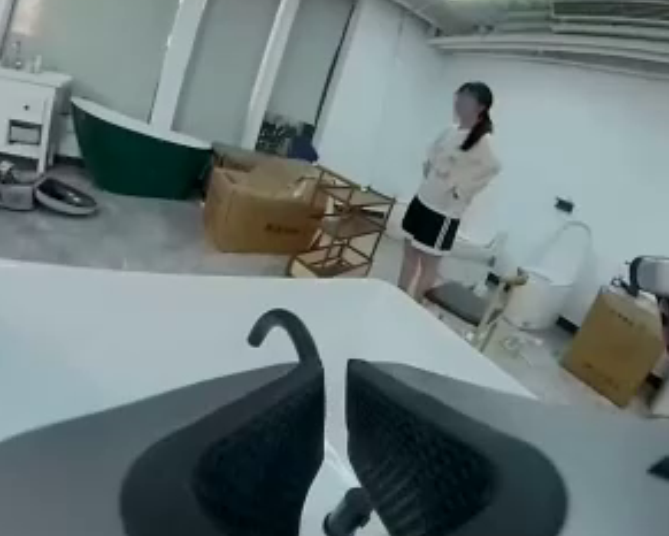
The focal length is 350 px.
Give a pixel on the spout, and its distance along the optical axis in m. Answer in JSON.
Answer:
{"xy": [302, 339], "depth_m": 0.406}

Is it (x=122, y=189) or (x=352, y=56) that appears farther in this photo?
(x=352, y=56)

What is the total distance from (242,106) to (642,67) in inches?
162.00

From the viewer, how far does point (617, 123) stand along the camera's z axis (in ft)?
8.298

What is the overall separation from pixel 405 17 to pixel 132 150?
142.73 inches

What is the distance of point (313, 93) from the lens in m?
3.768

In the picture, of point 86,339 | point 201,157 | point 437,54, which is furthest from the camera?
point 437,54

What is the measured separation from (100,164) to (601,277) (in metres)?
4.467

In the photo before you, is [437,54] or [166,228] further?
[437,54]

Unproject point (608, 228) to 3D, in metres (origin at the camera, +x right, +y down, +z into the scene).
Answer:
(2.485, -0.247, 2.697)

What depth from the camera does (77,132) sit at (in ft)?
7.619

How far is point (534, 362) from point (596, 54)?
109.09 inches

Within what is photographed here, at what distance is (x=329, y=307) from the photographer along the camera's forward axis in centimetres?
118.6

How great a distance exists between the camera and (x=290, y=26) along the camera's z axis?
124.33 inches

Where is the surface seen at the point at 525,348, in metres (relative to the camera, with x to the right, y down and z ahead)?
(1.432, 0.655, 2.504)

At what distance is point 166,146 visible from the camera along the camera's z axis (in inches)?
102.98

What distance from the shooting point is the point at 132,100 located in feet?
9.541

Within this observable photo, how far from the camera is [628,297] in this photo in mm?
2172
